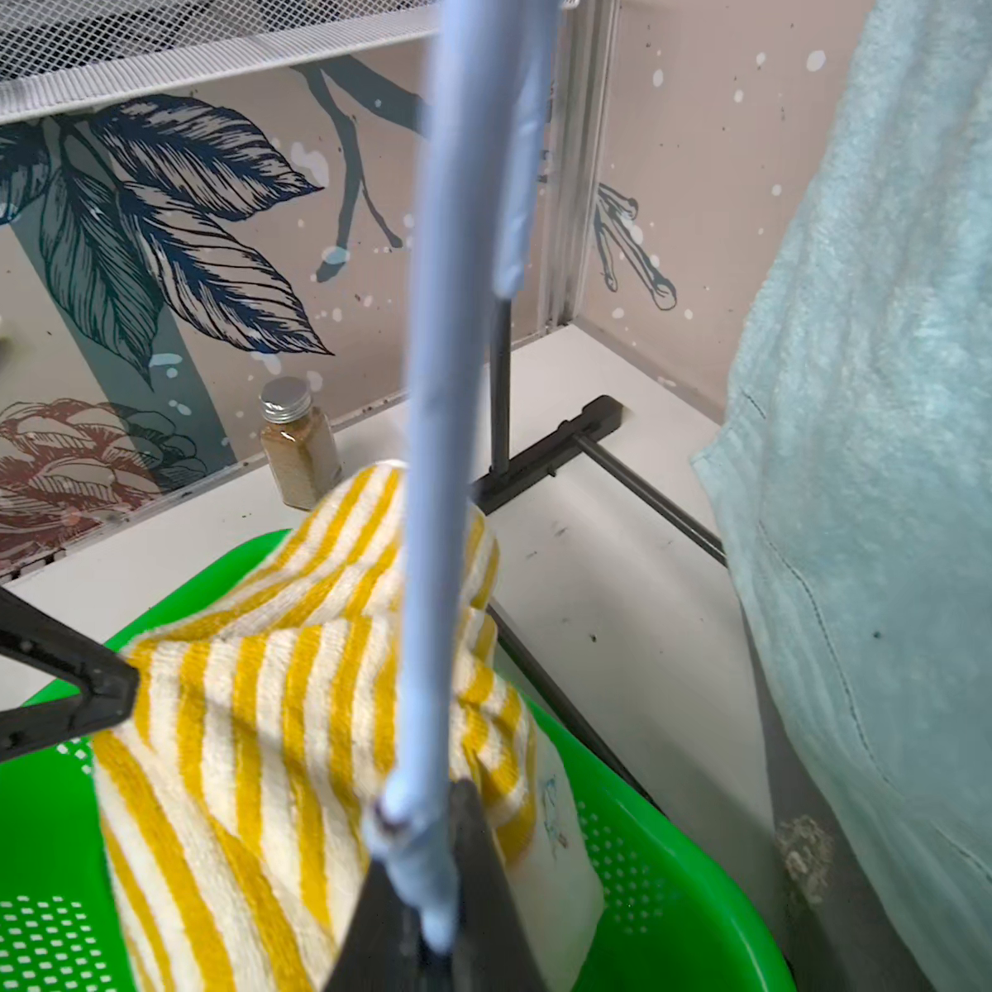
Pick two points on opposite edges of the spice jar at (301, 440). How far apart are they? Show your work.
Physical span ≈ 5.9 cm
Edges: (266, 454), (330, 429)
Span in the image = √((330 − 266)² + (454 − 429)²) = 69 px
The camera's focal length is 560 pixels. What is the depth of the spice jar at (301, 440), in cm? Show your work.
Distance from the camera = focal length × physical span / span in the image = 560 × 5.9 / 69 = 47.9 cm
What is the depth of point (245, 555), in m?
0.380
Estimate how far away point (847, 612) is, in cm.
23.5
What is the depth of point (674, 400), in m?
0.602
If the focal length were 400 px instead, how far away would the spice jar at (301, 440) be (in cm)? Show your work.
Distance from the camera = focal length × physical span / span in the image = 400 × 5.9 / 69 = 34.2 cm
